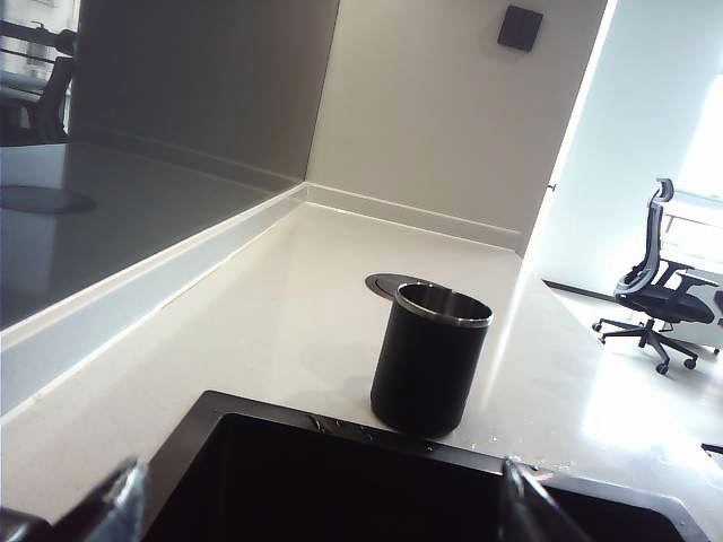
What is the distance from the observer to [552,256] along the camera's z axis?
405.6 centimetres

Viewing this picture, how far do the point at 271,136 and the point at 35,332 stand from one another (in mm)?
625

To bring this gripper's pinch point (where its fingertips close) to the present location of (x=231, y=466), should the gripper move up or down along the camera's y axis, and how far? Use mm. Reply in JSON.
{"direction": "down", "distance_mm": 106}

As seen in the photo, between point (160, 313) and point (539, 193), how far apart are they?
1045 millimetres

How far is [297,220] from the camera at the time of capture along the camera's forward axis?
3.805 ft

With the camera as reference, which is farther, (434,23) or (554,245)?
(554,245)

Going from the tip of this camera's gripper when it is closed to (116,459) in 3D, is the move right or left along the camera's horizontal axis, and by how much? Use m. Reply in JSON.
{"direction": "left", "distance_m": 0.155}

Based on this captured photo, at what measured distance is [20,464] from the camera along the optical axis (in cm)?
31.1

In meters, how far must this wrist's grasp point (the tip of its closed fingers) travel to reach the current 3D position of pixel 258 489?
0.323

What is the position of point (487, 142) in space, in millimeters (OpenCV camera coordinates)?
(291, -326, 1287)

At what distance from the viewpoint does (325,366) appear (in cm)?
51.9

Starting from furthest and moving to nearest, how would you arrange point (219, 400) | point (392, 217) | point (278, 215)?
point (392, 217) → point (278, 215) → point (219, 400)

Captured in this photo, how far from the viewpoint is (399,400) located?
1.413ft

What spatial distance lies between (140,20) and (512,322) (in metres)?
0.622

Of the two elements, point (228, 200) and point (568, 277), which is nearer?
point (228, 200)

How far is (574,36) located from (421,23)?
362 millimetres

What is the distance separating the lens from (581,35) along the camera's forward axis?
3.986 feet

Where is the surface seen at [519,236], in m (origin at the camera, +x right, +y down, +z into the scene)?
(0.391, -0.095, 1.357)

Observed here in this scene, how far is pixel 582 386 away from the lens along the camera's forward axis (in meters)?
0.613

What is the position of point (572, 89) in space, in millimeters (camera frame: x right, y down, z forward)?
(487, -444, 1250)

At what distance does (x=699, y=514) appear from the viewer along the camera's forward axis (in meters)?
0.412

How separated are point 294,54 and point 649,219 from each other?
2.823 metres

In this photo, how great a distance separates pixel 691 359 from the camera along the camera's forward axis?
3327mm

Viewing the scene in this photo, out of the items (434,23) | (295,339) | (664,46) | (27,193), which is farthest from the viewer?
(664,46)

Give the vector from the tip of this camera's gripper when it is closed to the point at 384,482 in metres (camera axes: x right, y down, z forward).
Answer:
(0.019, 0.123, 0.297)

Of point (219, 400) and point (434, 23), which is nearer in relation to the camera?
point (219, 400)

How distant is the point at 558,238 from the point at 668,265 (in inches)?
39.80
